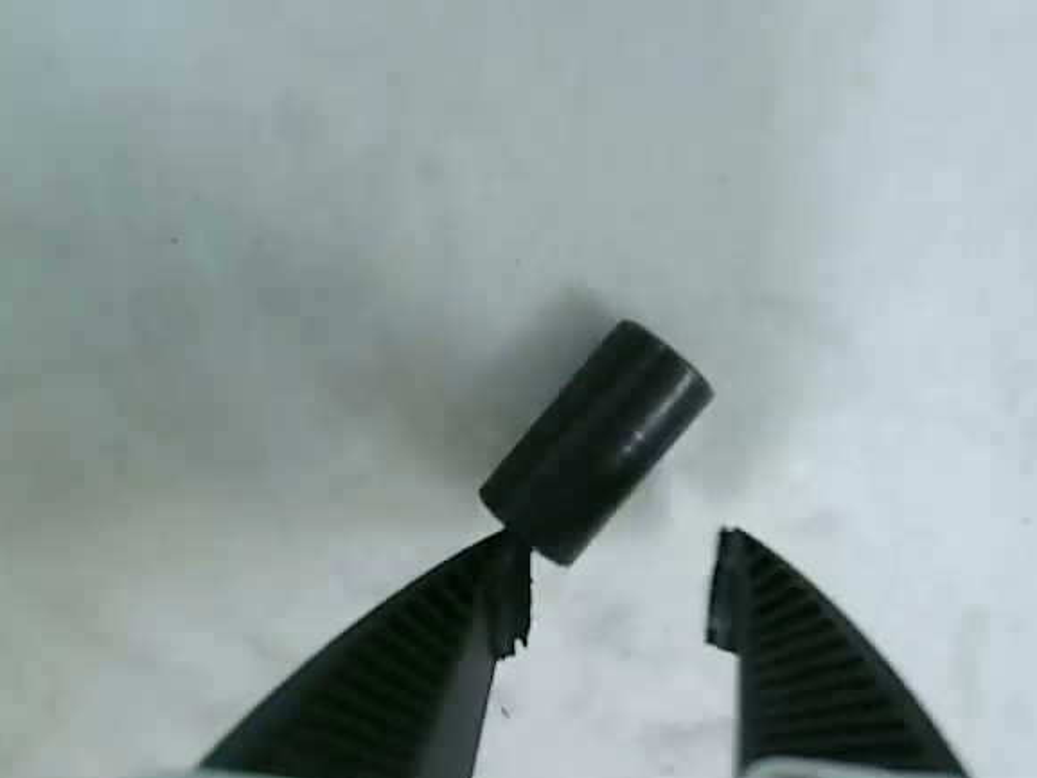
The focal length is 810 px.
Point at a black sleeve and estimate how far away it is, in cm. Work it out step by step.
Pixel: (595, 441)
Endpoints: (515, 535), (673, 350)
Apparent size = sqrt((673 - 515)^2 + (535 - 350)^2) = 243 px
Actual size: about 3.4 cm
Distance from the camera = focal length * actual size / apparent size = 810 * 3.4 / 243 = 11.3 cm
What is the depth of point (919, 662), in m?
0.144
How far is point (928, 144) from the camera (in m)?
0.120
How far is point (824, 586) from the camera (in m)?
0.138
